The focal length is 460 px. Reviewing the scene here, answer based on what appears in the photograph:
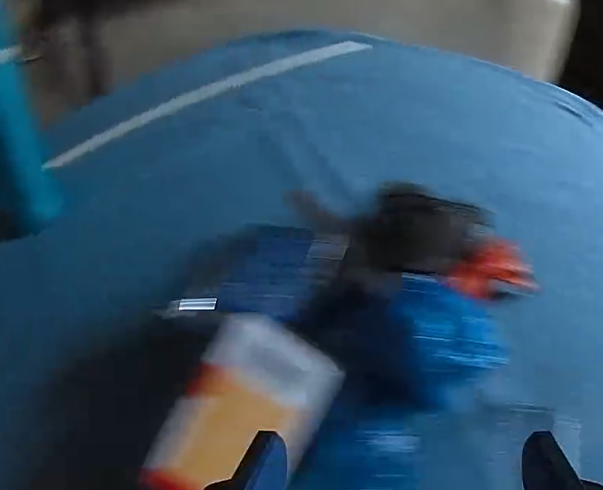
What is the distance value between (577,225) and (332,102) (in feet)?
1.022

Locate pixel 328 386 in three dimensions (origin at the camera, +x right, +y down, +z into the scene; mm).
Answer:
(12, 66, 208)

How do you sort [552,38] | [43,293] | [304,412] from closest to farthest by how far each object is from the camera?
1. [304,412]
2. [43,293]
3. [552,38]

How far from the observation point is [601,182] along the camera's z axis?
403mm

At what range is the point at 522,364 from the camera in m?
0.251

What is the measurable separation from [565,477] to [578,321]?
0.238m

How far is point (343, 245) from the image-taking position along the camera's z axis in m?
0.265

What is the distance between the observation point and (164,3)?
65.0 centimetres

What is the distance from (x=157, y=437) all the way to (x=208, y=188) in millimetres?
233

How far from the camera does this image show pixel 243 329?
0.193m

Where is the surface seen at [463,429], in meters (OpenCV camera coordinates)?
(0.086, 0.100, 0.224)

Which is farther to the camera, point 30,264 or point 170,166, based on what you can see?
point 170,166

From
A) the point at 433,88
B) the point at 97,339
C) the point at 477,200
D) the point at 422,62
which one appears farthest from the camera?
the point at 422,62

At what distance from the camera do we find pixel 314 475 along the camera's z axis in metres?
0.209

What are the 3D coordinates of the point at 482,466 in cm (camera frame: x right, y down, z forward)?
(9.2, 11.5, 20.6)

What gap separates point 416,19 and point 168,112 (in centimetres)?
47.6

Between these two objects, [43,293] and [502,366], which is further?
[43,293]

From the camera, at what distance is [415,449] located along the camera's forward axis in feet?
0.718

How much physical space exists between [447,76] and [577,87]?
6.147 ft

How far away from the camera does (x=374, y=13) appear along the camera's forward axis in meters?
0.731

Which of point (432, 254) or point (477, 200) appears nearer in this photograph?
point (432, 254)

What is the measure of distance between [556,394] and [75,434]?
0.293 m

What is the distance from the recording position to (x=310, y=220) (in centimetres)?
36.4
